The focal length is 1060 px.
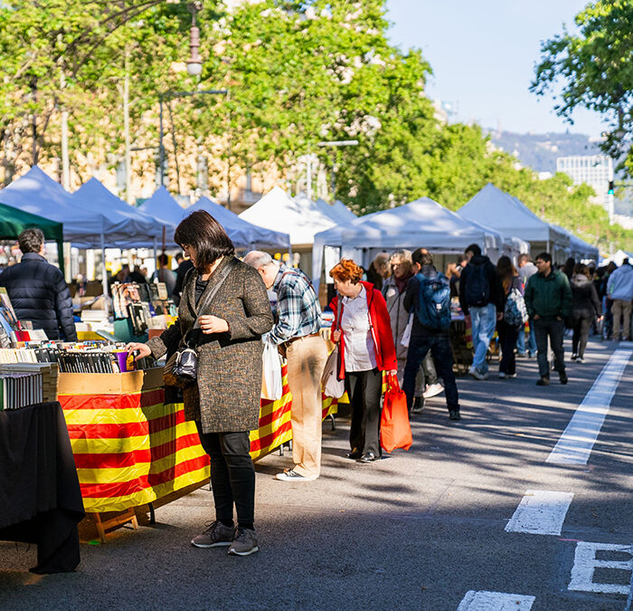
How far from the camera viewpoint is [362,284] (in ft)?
29.7

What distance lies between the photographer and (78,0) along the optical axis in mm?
24500

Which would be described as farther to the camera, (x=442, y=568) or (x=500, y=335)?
(x=500, y=335)

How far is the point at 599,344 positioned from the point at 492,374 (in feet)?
29.8

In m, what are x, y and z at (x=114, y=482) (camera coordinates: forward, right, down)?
(6.15, -1.17, 1.02)

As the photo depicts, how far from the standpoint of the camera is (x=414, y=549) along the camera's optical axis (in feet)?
20.2

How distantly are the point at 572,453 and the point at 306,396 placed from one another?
284 cm

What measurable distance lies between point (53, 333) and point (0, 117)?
1583cm

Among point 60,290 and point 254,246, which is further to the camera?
point 254,246

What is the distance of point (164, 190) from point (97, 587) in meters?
19.6

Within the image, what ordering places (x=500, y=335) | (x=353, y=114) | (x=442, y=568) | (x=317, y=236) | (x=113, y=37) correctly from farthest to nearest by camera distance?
(x=353, y=114) > (x=113, y=37) > (x=317, y=236) > (x=500, y=335) > (x=442, y=568)

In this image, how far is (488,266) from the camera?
15977mm

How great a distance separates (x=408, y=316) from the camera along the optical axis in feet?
38.4

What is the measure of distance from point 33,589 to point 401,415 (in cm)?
433

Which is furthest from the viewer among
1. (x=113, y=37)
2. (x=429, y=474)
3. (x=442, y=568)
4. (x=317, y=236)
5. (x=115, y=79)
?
(x=115, y=79)

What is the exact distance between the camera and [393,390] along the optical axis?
907cm

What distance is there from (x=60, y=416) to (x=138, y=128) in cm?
3863

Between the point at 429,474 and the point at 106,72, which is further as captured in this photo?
the point at 106,72

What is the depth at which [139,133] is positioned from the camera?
47.1 m

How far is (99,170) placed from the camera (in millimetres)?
57062

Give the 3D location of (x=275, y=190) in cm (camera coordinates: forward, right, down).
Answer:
(2591, -101, -281)

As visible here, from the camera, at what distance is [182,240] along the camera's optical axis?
5.84 metres

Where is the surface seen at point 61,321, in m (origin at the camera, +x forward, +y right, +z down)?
(9.49, -2.28, 0.15)
